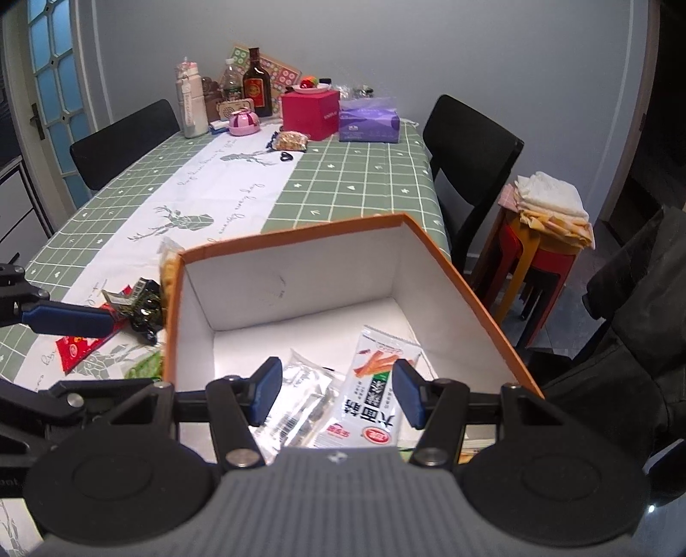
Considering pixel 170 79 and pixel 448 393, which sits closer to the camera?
pixel 448 393

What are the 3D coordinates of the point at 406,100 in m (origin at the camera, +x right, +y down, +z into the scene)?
(0.221, -0.611, 0.894)

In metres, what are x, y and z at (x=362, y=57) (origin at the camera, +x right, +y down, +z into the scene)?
(0.079, -0.724, 0.811)

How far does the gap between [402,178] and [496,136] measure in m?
0.217

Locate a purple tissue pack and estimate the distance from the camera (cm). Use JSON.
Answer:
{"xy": [369, 124], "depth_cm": 70.1}

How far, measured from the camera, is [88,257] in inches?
17.10

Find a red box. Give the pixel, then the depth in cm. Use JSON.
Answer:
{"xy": [309, 114], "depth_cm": 70.0}

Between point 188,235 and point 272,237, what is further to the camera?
point 188,235

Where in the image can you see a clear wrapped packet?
[300, 399]

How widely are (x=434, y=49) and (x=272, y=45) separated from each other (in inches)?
20.12

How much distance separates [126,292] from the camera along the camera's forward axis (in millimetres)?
362

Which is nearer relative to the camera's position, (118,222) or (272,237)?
(272,237)

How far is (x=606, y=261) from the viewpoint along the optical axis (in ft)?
5.113

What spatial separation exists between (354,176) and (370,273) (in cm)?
33.2

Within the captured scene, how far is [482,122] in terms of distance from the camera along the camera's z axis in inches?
23.21

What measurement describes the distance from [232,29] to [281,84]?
27.9 cm

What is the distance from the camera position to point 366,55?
804 mm

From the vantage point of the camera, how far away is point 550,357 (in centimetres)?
65.1

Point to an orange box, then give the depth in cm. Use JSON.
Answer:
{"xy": [447, 268], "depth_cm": 23.9}

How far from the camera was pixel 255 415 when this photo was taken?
96 millimetres

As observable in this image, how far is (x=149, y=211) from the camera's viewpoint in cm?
52.6
